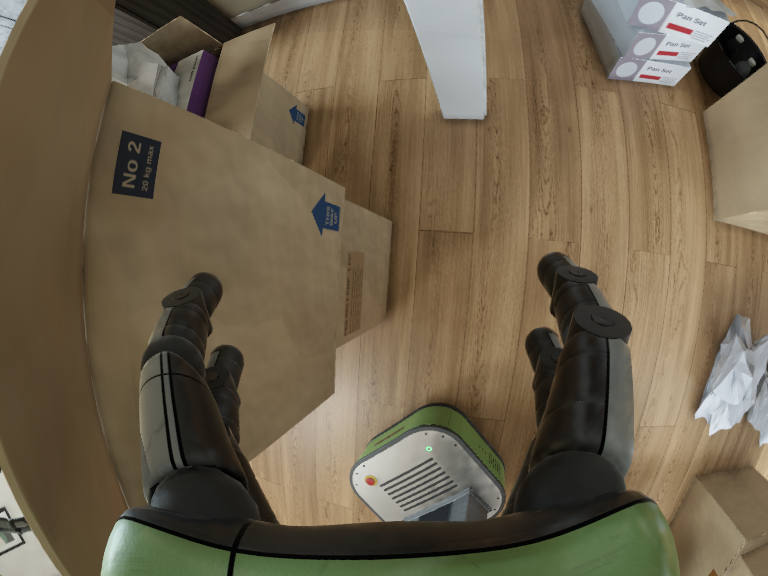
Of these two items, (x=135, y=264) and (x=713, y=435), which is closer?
(x=135, y=264)

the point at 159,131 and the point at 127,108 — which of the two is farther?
the point at 159,131

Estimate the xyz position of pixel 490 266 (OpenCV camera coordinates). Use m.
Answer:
(0.365, -0.074, 1.085)

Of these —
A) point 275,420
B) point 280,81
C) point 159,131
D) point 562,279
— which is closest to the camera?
point 562,279

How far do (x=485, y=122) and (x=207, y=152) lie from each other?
1023mm

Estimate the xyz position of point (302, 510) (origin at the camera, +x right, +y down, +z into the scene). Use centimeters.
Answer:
(-42.4, 115.9, 140.7)

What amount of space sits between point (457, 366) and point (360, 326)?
0.419 meters

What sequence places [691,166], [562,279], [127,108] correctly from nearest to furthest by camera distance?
[562,279] < [127,108] < [691,166]

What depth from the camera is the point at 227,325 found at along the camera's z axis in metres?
0.393

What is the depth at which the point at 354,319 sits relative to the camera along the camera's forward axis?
898 mm

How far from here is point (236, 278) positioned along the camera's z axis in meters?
0.405

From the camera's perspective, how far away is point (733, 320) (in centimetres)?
78.6

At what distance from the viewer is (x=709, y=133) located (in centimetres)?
74.3

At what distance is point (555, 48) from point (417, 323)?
1231 mm

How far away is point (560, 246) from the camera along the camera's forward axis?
3.312 feet

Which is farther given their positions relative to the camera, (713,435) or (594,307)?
(713,435)

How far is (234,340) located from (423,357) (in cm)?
86.0

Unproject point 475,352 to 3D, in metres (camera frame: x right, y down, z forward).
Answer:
(0.324, 0.228, 1.119)

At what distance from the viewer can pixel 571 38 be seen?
35.56 inches

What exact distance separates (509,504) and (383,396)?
1.214m

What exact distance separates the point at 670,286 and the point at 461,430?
92.9cm

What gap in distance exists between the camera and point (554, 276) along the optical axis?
0.361 feet

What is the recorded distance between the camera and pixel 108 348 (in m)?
0.225
